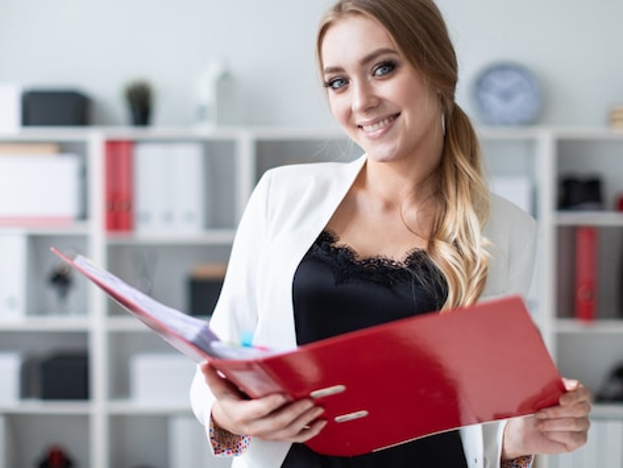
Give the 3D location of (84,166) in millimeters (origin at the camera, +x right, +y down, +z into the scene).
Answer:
(-1036, -307, 4319)

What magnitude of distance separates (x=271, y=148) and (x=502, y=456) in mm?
2948

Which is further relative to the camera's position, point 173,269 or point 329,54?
point 173,269

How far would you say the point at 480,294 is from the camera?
145cm

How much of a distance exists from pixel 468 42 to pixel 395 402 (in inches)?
127

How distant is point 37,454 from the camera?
4.38m

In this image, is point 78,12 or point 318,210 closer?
point 318,210

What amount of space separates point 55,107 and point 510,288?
301 cm

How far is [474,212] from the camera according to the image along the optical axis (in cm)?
152

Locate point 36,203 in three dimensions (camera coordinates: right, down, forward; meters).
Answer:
(-1.18, -0.13, 4.04)

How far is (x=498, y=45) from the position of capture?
4.22 m

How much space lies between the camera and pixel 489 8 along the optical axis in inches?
166

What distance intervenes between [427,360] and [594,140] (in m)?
3.36

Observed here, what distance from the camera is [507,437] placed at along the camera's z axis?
1469 millimetres

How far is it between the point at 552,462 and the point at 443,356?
3043 mm

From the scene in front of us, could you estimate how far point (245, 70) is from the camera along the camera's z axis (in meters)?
4.25

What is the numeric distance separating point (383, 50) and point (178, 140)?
9.36 ft

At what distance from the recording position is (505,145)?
14.0 feet

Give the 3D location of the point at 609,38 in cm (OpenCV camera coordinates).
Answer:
(133, -87, 422)

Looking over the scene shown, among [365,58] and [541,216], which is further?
[541,216]

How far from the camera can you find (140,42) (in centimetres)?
430
